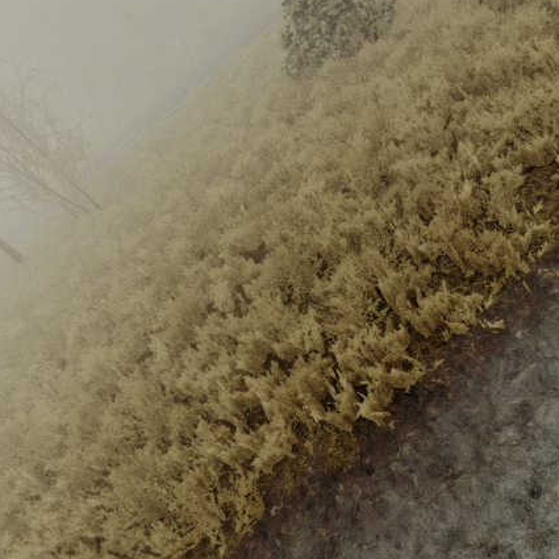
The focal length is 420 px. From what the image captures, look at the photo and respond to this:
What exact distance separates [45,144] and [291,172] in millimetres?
9835

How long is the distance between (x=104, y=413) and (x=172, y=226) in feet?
14.5

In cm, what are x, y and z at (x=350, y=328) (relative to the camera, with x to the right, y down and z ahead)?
(66, 46, 424)

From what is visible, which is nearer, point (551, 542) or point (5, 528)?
point (551, 542)

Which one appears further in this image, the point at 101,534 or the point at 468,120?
the point at 468,120

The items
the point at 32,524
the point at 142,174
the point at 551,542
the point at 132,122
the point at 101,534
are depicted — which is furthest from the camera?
the point at 132,122

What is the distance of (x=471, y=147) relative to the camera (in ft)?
15.4

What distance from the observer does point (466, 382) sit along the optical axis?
3652mm

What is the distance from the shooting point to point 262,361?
4.94 meters

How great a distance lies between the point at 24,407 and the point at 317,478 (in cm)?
555

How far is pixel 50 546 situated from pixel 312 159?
607cm

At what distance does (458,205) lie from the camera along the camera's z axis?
4.63 metres

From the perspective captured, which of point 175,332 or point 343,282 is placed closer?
point 343,282

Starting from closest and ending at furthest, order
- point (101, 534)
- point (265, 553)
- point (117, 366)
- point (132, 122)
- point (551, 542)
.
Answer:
point (551, 542)
point (265, 553)
point (101, 534)
point (117, 366)
point (132, 122)

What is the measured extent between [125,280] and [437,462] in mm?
6339

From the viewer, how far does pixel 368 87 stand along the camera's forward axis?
7426 millimetres

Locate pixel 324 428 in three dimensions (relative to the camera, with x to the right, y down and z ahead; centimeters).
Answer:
(38, 133, 397)

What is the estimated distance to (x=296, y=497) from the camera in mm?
3720

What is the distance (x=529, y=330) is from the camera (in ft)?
12.0

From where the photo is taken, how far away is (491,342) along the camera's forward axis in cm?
374

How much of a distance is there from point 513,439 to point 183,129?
12514mm

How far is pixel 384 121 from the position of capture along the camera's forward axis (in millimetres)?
6117
